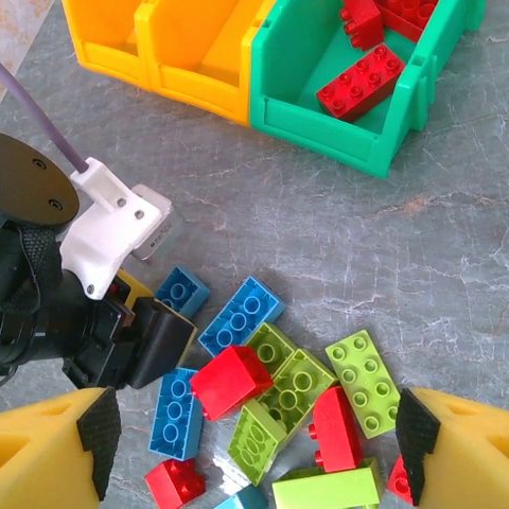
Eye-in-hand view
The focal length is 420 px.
Quick check: is the blue lego at pixel x=255, y=304 narrow enough for fingers that open to 2.6in?
Options: No | Yes

Yes

With an aperture of 3in, is the gripper too narrow for the red lego at pixel x=235, y=376?
Options: Yes | No

No

